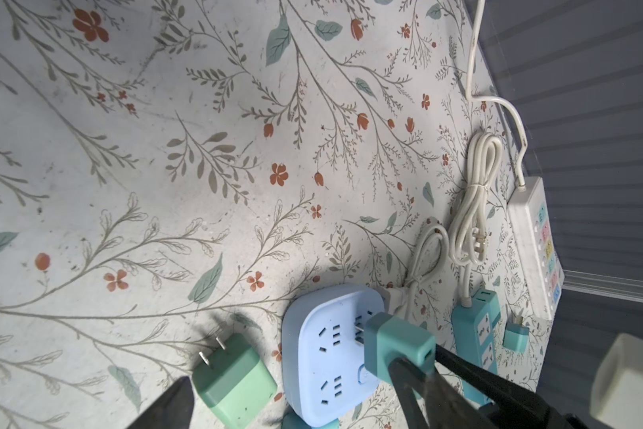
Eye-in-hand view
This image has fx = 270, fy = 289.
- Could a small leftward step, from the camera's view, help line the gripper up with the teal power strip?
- No
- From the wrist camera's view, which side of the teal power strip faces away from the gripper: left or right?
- Right
